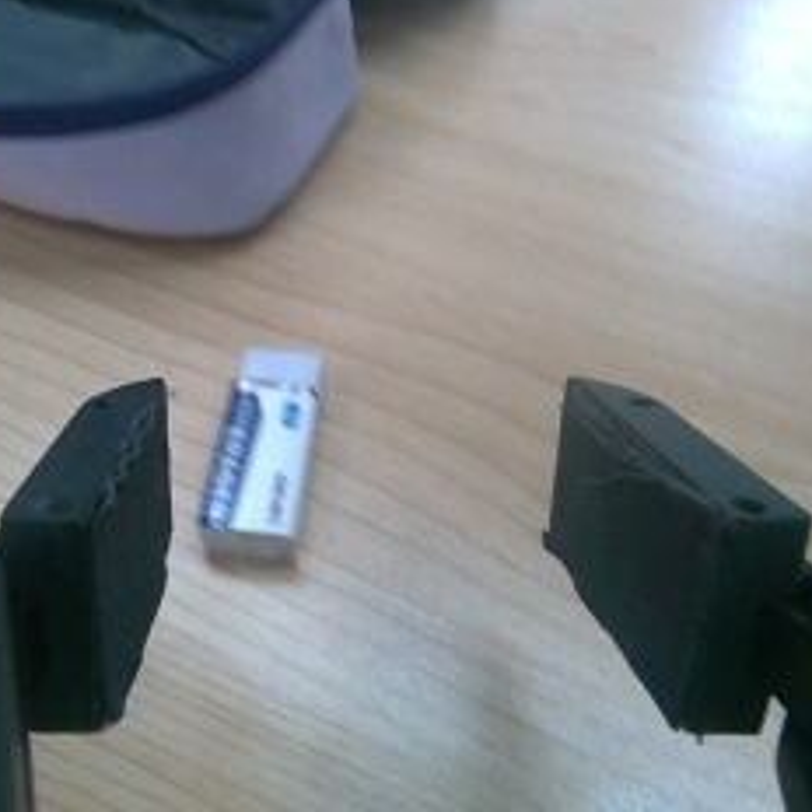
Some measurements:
**Question:** Within the frame, could more equal-width items be lined up side by side to the left of the eraser than to its right?
**Answer:** no

**Question:** Would taping a card over the left half of the image leave the eraser mostly uncovered?
**Answer:** no

